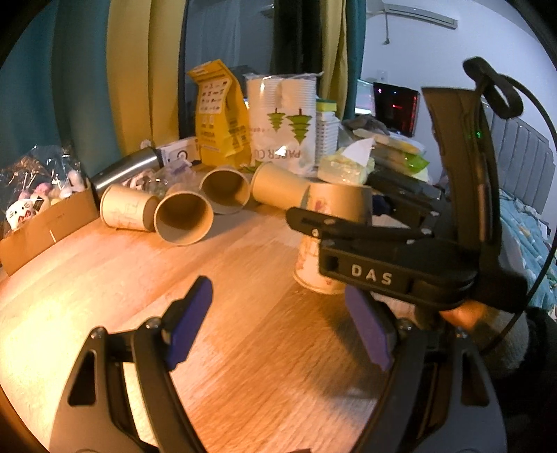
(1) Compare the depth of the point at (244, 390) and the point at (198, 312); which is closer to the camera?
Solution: point at (198, 312)
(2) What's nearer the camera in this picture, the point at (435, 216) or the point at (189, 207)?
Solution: point at (435, 216)
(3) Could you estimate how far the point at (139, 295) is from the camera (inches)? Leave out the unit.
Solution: 7.1
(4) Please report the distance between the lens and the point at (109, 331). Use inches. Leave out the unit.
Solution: 5.4
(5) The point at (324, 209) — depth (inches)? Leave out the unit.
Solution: 6.2
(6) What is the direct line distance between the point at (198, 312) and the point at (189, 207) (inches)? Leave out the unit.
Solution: 8.7
